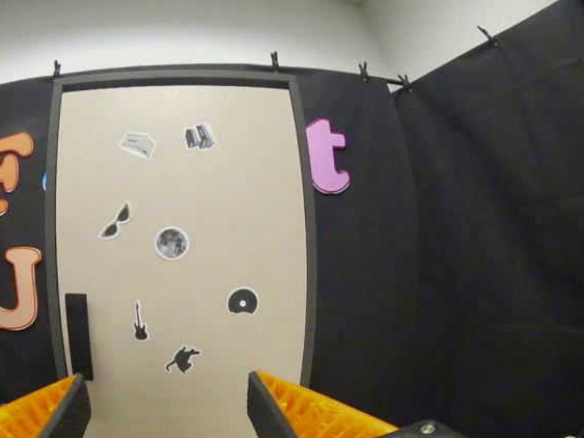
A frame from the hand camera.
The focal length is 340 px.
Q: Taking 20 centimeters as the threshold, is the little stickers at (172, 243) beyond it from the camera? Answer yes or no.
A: yes
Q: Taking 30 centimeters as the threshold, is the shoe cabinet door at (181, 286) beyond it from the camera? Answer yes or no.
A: yes
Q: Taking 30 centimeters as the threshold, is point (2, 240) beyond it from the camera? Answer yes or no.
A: yes
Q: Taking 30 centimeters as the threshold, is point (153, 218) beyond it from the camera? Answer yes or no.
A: yes
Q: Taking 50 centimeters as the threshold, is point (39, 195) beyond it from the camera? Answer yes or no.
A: yes
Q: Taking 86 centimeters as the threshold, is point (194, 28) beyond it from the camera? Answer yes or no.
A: yes
